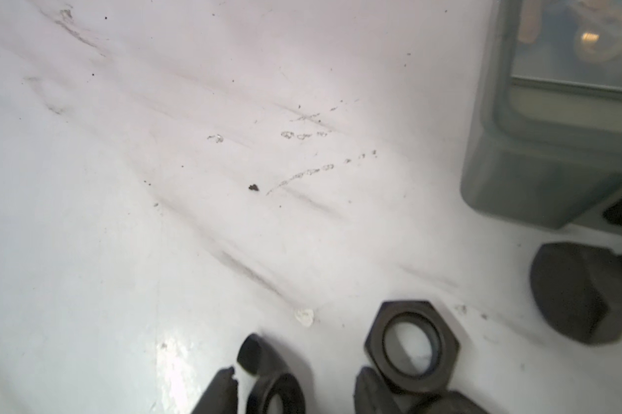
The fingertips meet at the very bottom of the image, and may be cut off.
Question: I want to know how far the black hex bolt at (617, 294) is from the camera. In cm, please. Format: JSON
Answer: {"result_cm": 8.2}

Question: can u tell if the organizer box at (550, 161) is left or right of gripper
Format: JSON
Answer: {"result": "right"}

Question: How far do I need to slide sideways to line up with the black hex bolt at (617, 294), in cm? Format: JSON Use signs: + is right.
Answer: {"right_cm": 8.1}

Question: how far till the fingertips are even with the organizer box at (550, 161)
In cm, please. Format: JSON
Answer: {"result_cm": 1.4}

